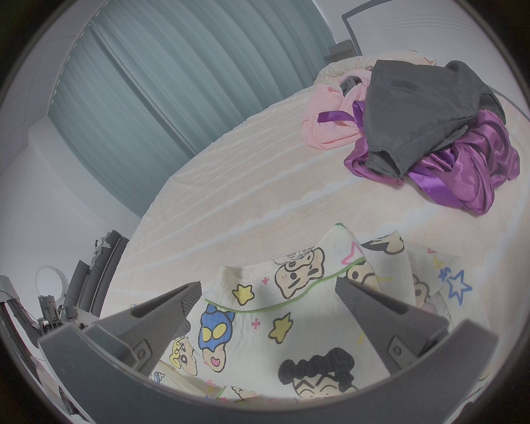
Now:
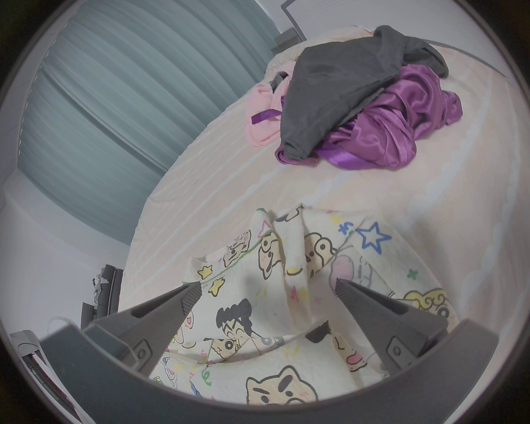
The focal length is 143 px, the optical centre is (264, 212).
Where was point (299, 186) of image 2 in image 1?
[381, 207]
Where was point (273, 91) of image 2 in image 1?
[344, 94]
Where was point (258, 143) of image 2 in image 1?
[319, 145]
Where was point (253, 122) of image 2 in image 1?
[319, 121]
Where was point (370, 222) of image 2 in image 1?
[459, 270]
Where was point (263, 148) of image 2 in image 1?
[325, 152]
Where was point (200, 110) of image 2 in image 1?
[242, 103]
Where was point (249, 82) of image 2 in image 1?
[297, 85]
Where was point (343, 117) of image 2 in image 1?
[438, 144]
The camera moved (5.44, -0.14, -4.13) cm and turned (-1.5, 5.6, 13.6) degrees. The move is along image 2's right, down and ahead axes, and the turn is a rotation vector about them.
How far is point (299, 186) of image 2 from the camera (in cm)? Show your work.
In image 1: (381, 207)
Lens distortion: too large to triangulate
Estimated depth ≈ 16.6 cm
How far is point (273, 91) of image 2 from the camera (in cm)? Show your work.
In image 1: (344, 94)
Lens distortion: too large to triangulate
Estimated depth ≈ 25.0 cm
